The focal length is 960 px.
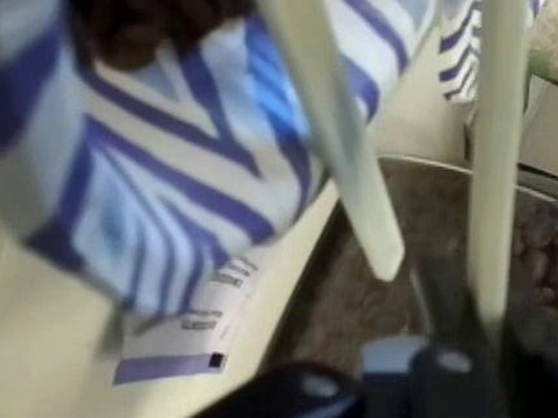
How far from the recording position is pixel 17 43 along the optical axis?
7.1cm

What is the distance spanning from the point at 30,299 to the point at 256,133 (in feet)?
0.160

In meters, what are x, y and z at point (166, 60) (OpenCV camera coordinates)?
(-0.017, -0.022, 0.145)

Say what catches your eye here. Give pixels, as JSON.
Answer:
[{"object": "white plastic spoon", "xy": [501, 33]}]

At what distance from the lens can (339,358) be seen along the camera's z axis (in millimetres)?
288

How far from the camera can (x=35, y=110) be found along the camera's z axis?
76 mm

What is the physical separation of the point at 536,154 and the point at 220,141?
1.617 feet

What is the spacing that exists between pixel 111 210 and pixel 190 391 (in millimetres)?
170

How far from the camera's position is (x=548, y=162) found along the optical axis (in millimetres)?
606

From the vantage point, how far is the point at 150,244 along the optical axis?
0.108 meters

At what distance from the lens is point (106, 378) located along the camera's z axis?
0.671 feet

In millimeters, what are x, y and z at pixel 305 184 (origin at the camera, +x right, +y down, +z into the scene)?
(4, -4, 154)

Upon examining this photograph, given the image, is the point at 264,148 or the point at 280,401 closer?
the point at 280,401

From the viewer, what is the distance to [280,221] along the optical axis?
0.492 feet

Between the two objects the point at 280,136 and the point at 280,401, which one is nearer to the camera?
the point at 280,401

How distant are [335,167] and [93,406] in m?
0.085

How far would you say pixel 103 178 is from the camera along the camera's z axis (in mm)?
93
